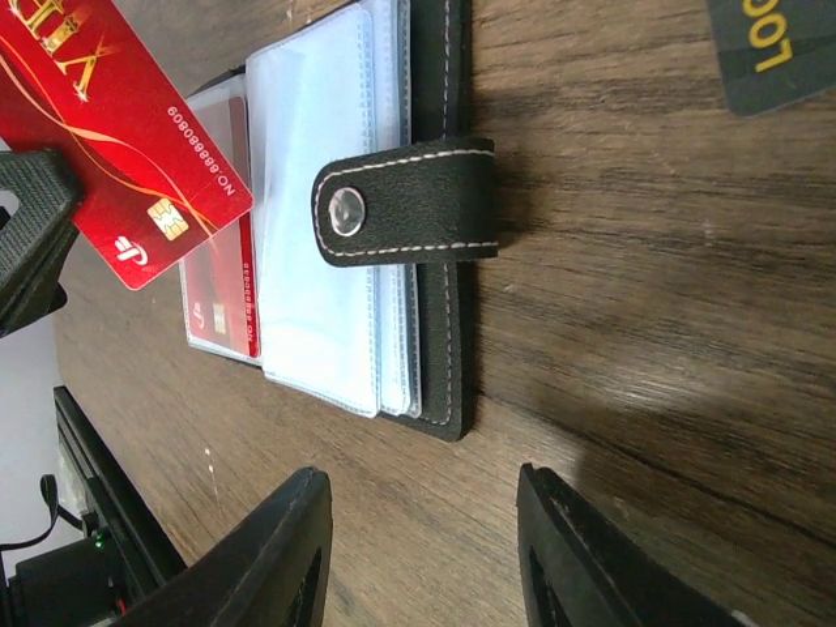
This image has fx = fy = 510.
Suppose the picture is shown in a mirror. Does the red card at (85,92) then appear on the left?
no
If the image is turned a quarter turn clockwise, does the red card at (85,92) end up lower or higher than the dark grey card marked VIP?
higher
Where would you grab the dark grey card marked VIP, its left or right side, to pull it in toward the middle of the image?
left
